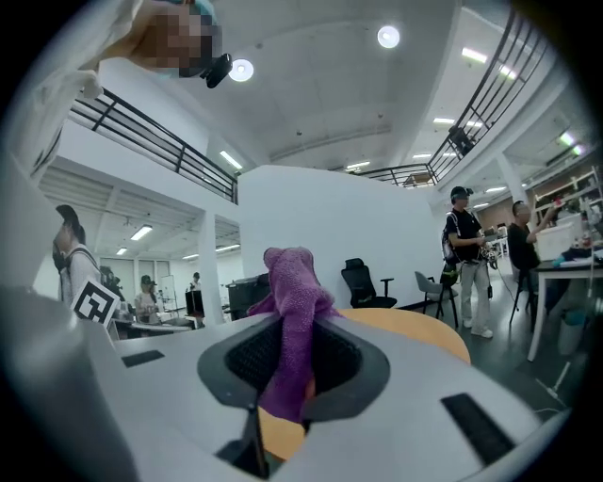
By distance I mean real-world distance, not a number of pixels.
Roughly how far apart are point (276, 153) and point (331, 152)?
2532 millimetres

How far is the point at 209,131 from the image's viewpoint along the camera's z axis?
286.6 centimetres

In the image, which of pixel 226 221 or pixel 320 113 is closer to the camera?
pixel 226 221

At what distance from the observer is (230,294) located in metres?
1.99

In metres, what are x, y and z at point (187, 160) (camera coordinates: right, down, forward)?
(-2.245, -1.695, 2.240)

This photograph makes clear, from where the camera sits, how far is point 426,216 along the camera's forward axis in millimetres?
2170

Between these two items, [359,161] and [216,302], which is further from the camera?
[359,161]

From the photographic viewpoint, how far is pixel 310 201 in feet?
8.84

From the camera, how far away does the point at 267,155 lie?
5583 millimetres

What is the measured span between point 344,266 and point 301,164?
5.91 metres

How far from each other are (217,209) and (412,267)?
3830 mm

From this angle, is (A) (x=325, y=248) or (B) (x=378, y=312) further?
(A) (x=325, y=248)

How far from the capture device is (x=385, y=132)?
465.2 cm

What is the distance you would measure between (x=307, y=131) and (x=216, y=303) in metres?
6.36

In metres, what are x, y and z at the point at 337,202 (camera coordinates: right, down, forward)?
(0.758, -0.756, 2.564)

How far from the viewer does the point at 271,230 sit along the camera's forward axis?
2833mm

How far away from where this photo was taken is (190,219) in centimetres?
291.7
